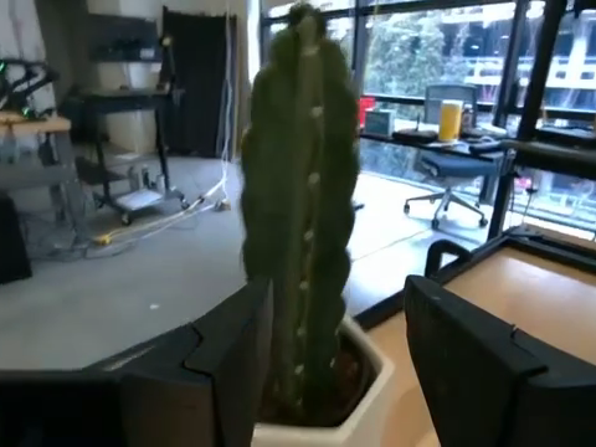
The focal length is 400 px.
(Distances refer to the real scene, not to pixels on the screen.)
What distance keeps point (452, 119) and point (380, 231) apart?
1016mm

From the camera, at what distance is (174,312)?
1983 mm

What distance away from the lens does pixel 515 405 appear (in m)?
0.060

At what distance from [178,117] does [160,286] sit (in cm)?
191.6

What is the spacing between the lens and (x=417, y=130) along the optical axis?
2254 mm

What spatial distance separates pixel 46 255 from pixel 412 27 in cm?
340.0

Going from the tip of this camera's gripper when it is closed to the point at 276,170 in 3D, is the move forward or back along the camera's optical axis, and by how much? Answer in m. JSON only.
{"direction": "forward", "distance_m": 0.108}

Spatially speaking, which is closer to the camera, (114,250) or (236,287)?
(236,287)

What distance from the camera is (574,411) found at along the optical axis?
49 millimetres

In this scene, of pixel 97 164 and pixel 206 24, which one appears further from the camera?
pixel 206 24

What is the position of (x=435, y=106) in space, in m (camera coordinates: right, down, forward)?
(0.899, -0.769, 2.622)

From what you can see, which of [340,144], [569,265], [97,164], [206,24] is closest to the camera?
[340,144]

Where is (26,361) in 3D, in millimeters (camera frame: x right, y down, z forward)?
(-1125, 574, 1661)

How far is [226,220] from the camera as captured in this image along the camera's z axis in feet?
10.224

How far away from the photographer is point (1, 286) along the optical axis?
2213 millimetres

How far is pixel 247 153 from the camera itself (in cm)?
22.1

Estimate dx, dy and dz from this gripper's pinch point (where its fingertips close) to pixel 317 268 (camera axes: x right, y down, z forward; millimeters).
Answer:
(0, 7, 131)

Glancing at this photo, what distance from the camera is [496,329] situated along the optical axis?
7.4 centimetres

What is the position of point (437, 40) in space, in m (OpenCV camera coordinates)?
(1.211, -1.589, 3.465)

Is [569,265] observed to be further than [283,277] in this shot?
Yes

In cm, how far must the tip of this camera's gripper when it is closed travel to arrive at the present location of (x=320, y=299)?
14.3

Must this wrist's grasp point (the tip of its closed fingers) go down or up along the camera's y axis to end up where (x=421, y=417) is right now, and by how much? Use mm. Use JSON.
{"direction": "down", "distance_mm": 180}

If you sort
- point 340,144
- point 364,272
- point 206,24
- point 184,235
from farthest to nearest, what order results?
point 206,24 → point 184,235 → point 364,272 → point 340,144

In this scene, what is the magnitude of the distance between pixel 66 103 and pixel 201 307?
1.823 metres

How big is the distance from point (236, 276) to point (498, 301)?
1.838 metres

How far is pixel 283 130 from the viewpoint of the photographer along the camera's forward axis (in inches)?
8.18

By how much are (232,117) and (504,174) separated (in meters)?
3.109
